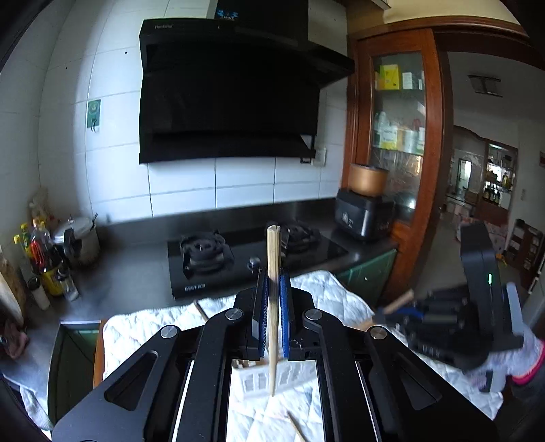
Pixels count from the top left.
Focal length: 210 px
Can you see a pale wooden chopstick? Answer: Yes.
What distance separates the spot at 338,212 from the camera? No need to be exact. Answer: 110 centimeters.
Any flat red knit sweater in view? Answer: No.
